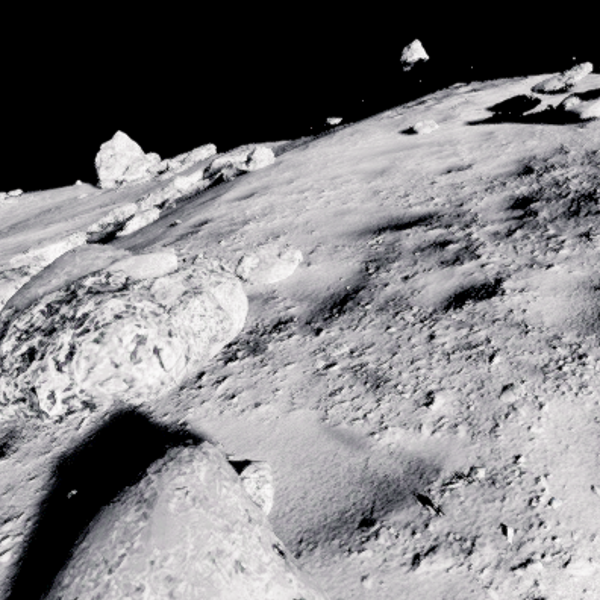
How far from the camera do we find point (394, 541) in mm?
2120

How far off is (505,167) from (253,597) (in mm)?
7220

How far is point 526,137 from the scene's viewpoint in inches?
346

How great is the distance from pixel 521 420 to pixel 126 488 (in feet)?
6.98

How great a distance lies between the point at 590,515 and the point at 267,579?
1428mm

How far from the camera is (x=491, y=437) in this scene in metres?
2.61

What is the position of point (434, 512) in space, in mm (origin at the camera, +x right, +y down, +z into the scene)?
(634, 1017, 2226)

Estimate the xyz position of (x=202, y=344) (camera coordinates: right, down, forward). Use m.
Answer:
(-0.66, 0.31, 3.18)

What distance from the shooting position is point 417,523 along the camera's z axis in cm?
219

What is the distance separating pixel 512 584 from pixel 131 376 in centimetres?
214

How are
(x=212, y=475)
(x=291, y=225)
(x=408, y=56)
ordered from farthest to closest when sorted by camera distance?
(x=408, y=56), (x=291, y=225), (x=212, y=475)

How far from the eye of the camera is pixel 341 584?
196 cm

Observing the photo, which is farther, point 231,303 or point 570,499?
point 231,303

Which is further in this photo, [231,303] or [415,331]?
[415,331]

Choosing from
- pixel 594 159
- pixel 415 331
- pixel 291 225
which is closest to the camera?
pixel 415 331

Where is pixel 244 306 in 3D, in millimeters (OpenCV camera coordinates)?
(-427, 69, 3682)

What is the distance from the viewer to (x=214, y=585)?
5.47ft

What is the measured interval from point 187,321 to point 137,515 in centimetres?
137

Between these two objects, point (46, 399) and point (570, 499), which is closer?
point (570, 499)

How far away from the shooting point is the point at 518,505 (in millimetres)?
2176

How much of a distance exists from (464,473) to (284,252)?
2.21m

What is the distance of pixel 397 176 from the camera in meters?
7.90

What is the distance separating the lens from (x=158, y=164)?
30.1 metres
